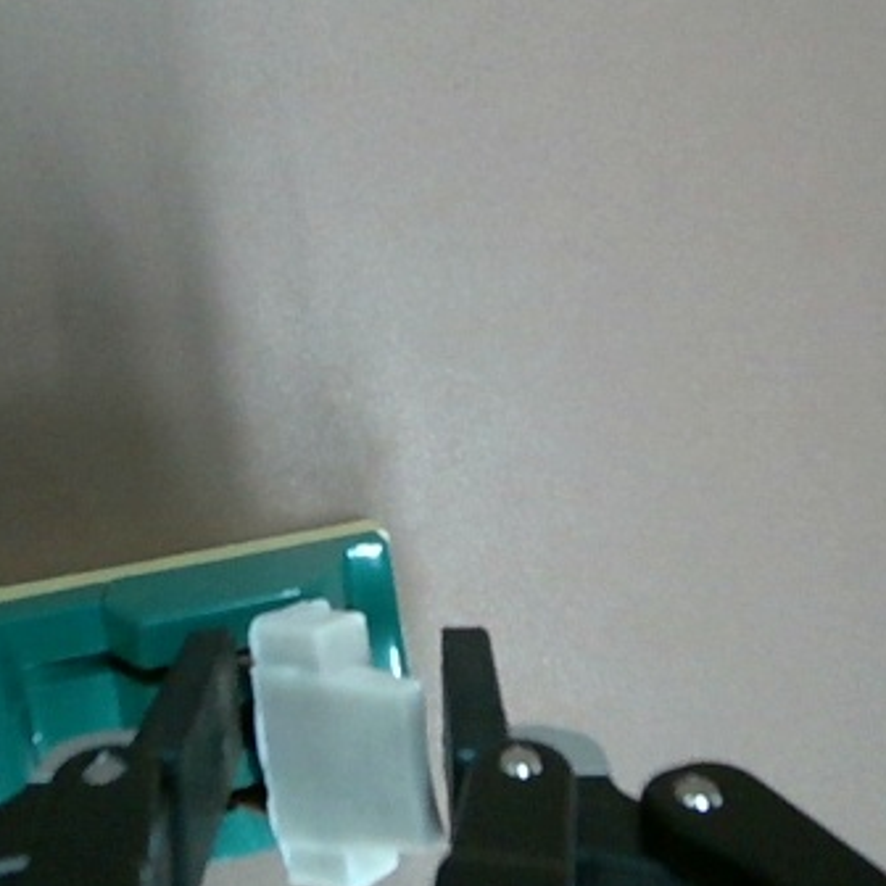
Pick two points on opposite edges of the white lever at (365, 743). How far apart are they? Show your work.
True size ≈ 2.5 cm
Endpoints: (260, 756), (427, 736)
Size in the image = √((427 - 260)² + (756 - 736)²) = 168 px
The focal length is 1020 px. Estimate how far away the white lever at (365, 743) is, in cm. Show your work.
Distance from the camera = focal length × true size / size in the image = 1020 × 2.5 / 168 = 15.2 cm
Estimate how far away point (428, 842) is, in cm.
14.6
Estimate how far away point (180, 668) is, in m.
0.149
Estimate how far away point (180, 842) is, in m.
0.128
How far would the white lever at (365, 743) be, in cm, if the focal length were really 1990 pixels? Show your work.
Distance from the camera = focal length × true size / size in the image = 1990 × 2.5 / 168 = 29.6 cm
